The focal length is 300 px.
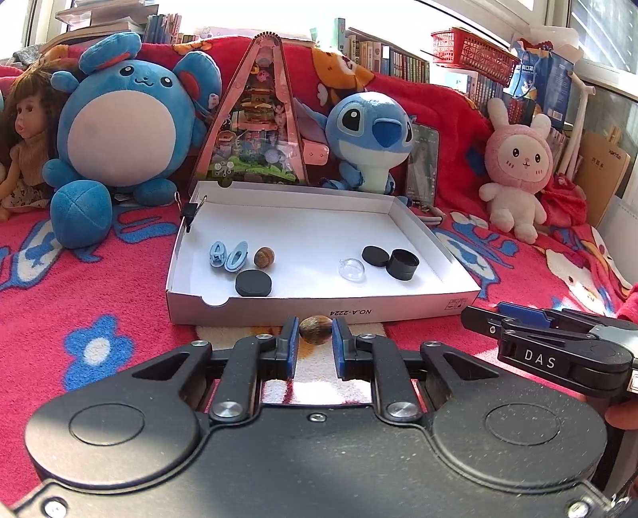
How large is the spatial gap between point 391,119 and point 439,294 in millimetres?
264

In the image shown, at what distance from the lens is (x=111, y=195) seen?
339 mm

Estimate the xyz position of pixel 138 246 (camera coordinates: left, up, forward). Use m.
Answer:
(0.192, 0.005, 0.281)

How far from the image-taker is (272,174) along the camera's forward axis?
0.42m

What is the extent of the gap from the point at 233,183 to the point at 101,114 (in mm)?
206

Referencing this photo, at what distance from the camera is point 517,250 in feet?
1.55

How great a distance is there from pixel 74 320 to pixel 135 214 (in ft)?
0.62

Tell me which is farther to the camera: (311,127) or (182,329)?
(311,127)

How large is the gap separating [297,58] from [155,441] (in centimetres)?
53.0

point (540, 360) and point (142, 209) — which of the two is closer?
point (540, 360)

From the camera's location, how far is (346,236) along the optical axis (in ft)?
1.27

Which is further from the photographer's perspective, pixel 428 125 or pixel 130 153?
pixel 428 125

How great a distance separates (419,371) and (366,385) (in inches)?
5.10

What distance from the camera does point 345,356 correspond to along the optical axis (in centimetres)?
10.0

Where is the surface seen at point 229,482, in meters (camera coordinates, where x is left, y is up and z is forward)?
(0.015, -0.040, 0.038)

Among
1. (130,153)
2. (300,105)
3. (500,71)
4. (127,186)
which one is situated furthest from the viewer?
(500,71)

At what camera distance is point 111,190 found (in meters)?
0.33

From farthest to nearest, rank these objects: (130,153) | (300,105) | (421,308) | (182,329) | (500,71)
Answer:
1. (500,71)
2. (300,105)
3. (130,153)
4. (421,308)
5. (182,329)

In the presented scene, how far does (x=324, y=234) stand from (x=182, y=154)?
0.735 feet

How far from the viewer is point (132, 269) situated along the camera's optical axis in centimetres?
24.9

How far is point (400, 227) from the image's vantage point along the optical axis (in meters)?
0.44

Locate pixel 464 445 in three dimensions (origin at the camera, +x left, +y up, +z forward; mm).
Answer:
(-29, -38, 44)

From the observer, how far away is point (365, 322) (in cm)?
26.1
